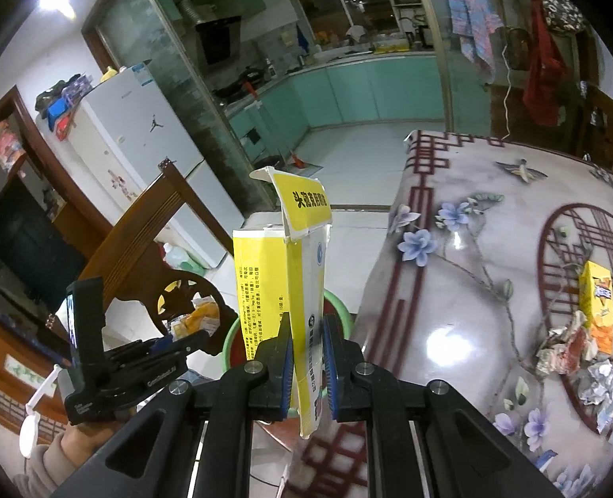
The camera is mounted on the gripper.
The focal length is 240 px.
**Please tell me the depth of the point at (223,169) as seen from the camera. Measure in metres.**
1.654 m

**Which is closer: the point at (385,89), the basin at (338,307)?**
The basin at (338,307)

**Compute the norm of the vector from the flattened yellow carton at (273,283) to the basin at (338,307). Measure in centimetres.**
28.9 cm

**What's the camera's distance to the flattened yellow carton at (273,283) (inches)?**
4.5 in

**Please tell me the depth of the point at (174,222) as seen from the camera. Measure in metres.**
1.313 m

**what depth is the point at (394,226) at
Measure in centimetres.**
37.4 cm

